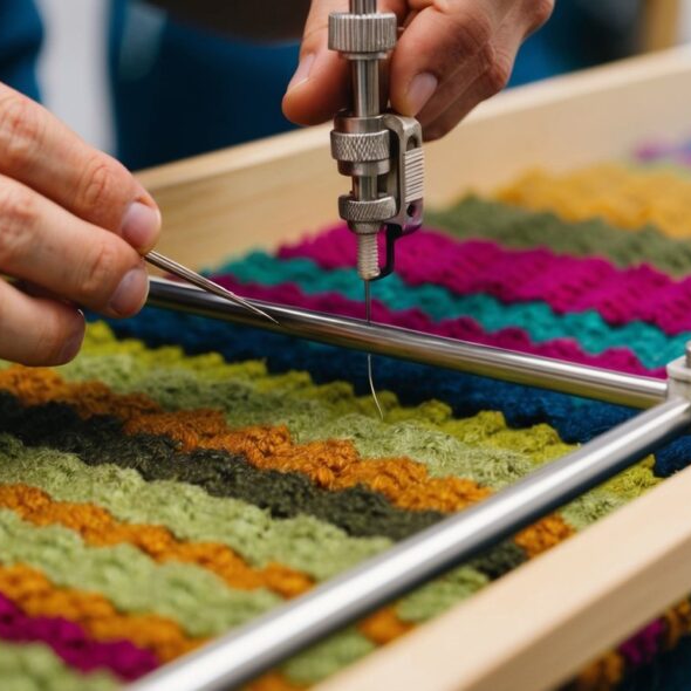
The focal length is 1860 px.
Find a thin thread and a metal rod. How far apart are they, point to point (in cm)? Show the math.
Thin thread: at (369, 355), depth ≈ 69.1 cm
Metal rod: at (455, 354), depth ≈ 65.6 cm
Difference in the image plane ≈ 3.0 cm
Depth difference = 69.1 - 65.6 = 3.5 cm
Distance = √(difference in the image plane² + depth difference²) = √(3.0² + 3.5²) = 4.6 cm
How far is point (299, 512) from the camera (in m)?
0.583
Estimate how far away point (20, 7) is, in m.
1.024
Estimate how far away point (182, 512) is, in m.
0.583
